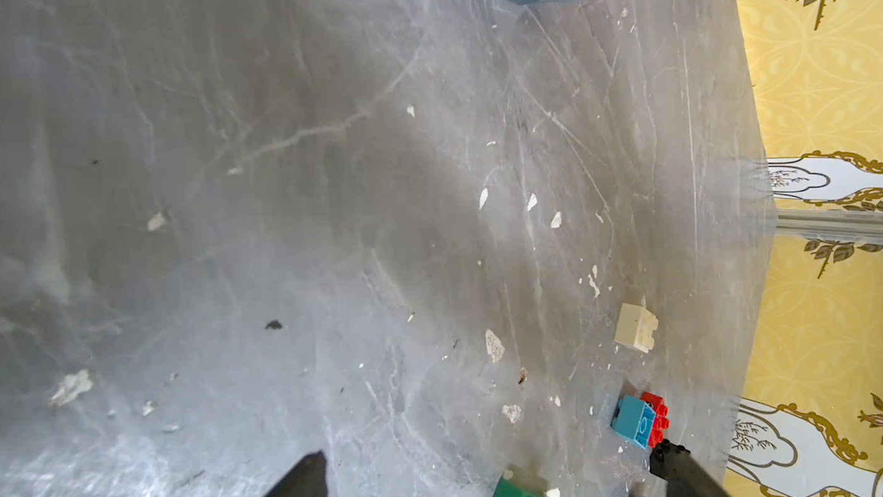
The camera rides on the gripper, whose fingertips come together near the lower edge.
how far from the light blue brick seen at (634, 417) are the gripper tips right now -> 30.3 cm.
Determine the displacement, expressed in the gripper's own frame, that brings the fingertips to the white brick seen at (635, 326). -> Right: 12.1 cm, down: 12.7 cm and forward: 21.9 cm.
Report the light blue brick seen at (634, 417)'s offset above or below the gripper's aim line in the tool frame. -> Down: 19.9 cm.
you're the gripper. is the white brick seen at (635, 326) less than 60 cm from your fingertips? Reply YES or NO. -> YES.
